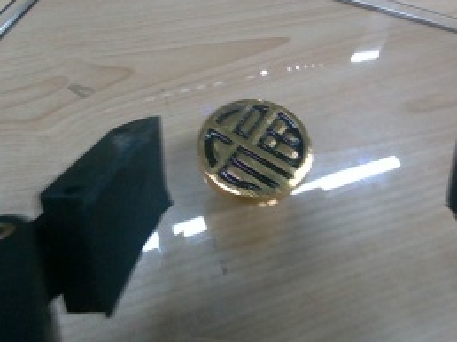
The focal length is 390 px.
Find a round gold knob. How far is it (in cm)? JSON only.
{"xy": [252, 149], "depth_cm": 11.0}
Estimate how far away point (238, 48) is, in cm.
17.8
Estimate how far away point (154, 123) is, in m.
0.096
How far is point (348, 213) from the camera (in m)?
0.139
